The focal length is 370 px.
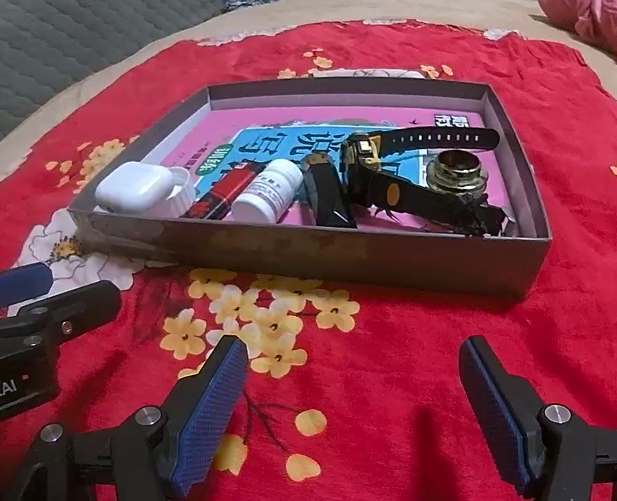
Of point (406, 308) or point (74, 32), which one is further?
point (74, 32)

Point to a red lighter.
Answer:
[224,197]

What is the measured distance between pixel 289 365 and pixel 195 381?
0.075 metres

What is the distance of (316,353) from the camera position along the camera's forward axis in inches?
6.46

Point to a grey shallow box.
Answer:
[316,262]

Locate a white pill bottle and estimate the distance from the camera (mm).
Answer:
(268, 189), 206 mm

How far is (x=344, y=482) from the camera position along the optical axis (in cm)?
11.6

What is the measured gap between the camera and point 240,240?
0.617 feet

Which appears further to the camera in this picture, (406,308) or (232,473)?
(406,308)

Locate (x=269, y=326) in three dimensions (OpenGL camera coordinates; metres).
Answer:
(-0.020, -0.038, -0.180)

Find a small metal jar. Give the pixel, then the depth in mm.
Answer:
(458, 173), 181 mm

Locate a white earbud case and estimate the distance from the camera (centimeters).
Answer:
[135,188], 21.0 centimeters

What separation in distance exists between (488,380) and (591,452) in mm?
37

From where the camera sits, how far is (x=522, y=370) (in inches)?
5.37

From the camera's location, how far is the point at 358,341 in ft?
0.539

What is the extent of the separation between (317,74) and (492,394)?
0.386 metres

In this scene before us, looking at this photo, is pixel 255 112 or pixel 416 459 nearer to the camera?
pixel 416 459

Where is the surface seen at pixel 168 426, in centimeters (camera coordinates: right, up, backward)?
(-3.4, -4.0, -7.4)

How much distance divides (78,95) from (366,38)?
0.569 meters

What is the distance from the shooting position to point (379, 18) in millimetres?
720

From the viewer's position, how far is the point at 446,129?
0.247 metres

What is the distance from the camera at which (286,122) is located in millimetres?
332
